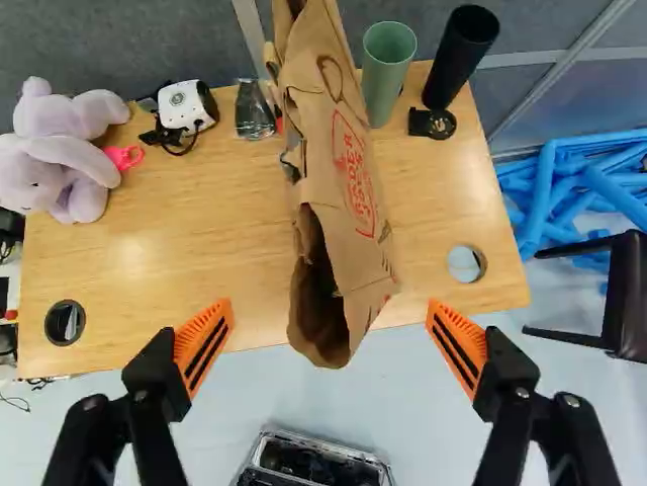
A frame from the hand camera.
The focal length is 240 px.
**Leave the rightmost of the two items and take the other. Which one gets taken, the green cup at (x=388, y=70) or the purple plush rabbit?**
the purple plush rabbit

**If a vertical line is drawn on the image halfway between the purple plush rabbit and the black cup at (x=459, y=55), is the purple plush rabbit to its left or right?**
left

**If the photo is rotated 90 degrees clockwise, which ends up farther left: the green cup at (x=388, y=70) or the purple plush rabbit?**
the purple plush rabbit

